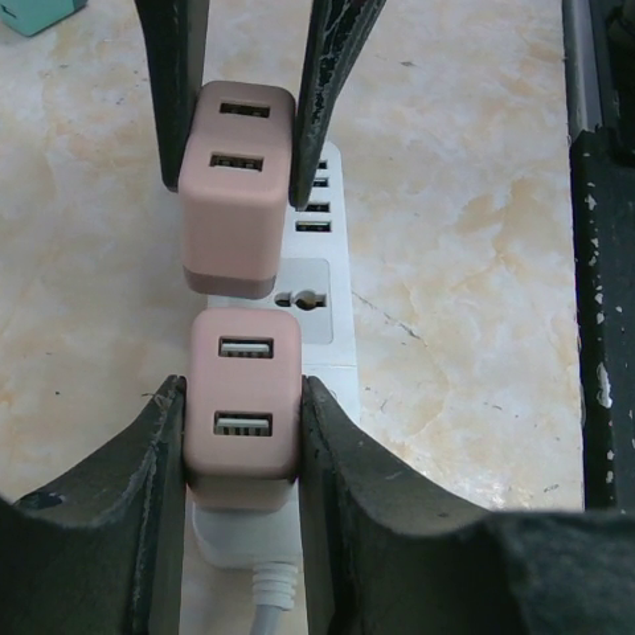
Query: If the fingertips moved straight toward the plug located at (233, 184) and could travel 1 inch, would they fall short of it? Return a boolean.
Result: True
Query: How should the gripper move laterally to back off from the white power strip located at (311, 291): to the right or to the left?
Result: Left.
Query: Should the white power strip go down or up in the frame in order to reach the plug?
Result: Up.
Query: To end up at the plug, does the white power strip have to move farther from the camera or closer to it?
Result: Closer.
